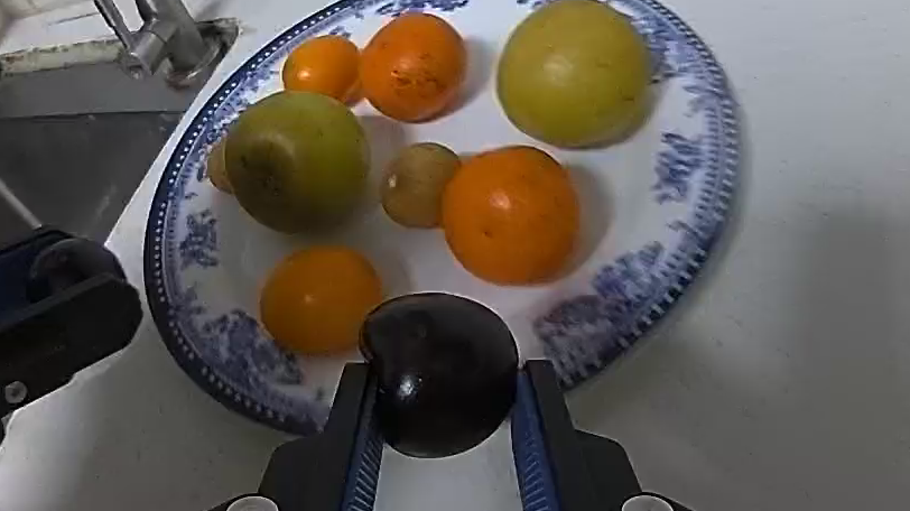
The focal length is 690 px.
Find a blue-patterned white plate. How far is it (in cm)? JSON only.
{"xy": [657, 196], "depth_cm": 20.0}
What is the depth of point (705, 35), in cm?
25.3
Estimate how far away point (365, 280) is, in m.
0.197
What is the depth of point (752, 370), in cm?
16.7
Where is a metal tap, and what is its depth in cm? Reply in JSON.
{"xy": [170, 44], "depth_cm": 35.0}
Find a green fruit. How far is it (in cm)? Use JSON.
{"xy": [576, 59], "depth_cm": 20.2}
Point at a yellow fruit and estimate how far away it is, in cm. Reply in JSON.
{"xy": [414, 180], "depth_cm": 21.3}
